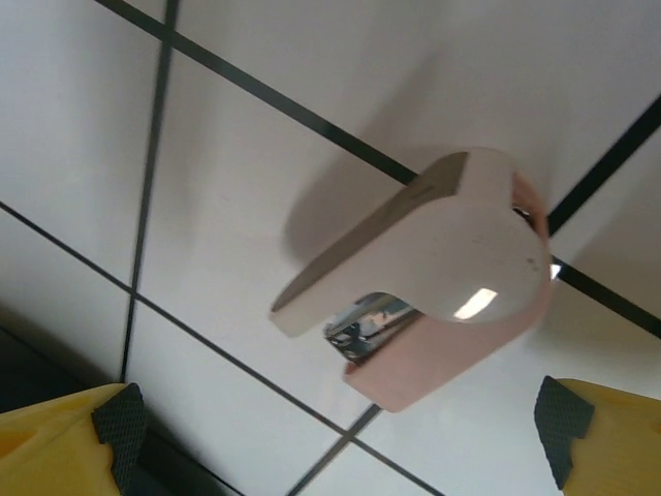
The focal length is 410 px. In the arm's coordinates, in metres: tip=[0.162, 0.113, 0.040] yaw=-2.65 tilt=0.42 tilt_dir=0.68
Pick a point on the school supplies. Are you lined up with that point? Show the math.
School supplies: at (434, 269)
Spot straight below the gripper: (354, 373)
Offset right in the image ≈ 0.017 m
Offset up in the image ≈ 0.038 m
Image right, in the arm's axes = (cos(yaw), sin(yaw)) = (cos(-2.65), sin(-2.65)) = (-0.882, -0.472)
Image up, in the arm's axes = (-sin(yaw), cos(yaw)) = (0.472, -0.882)
Move = offset right * image right + offset up * image up = 0.017 * (-0.882, -0.472) + 0.038 * (0.472, -0.882) = (0.003, -0.042) m
Goal = tip + move = (0.162, 0.113) + (0.003, -0.042) = (0.165, 0.071) m
Distance to move = sqrt(0.003^2 + (-0.042)^2) = 0.042 m
Lined up (within 0.02 m)? 0.042 >= 0.02, so no
